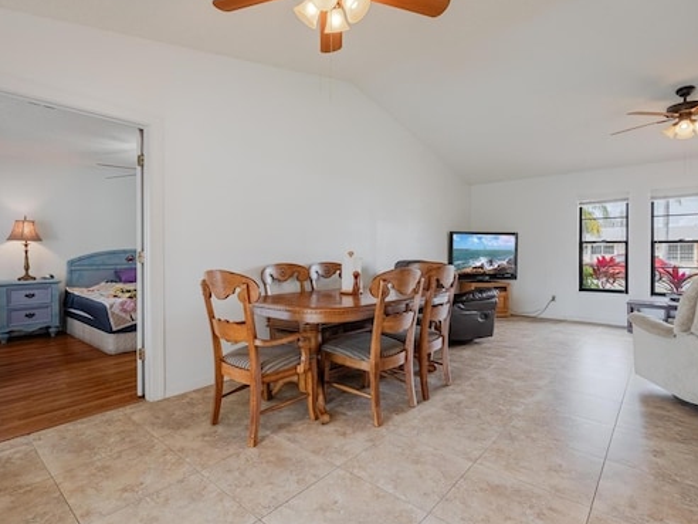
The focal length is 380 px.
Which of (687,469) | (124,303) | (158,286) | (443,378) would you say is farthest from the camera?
(124,303)

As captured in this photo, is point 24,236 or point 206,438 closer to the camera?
point 206,438

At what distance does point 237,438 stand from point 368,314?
1.07 meters

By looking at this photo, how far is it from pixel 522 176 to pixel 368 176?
318cm

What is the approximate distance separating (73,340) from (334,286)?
3.35m

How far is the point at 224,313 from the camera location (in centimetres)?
317

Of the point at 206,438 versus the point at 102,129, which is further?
the point at 102,129

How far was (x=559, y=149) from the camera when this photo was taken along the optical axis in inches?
207

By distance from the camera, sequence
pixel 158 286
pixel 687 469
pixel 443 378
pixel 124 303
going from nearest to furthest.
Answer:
1. pixel 687 469
2. pixel 158 286
3. pixel 443 378
4. pixel 124 303

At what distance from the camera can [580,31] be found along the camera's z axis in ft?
10.2

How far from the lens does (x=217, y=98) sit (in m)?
3.05

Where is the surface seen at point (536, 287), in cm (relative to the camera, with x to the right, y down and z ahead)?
(307, 41, 638)

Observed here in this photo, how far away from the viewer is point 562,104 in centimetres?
420

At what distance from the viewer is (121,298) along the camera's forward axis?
3956mm

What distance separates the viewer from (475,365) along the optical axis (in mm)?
3684

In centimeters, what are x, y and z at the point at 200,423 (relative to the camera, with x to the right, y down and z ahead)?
(-95, 103, 238)

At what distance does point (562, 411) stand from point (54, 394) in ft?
12.2

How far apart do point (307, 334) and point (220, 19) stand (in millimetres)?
2253

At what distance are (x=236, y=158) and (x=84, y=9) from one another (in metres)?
1.36

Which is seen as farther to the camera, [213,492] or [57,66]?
[57,66]

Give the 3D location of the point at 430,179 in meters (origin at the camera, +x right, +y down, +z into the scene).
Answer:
(1.25, -1.29, 5.86)

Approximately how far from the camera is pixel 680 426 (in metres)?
2.49

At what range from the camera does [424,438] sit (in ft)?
7.44
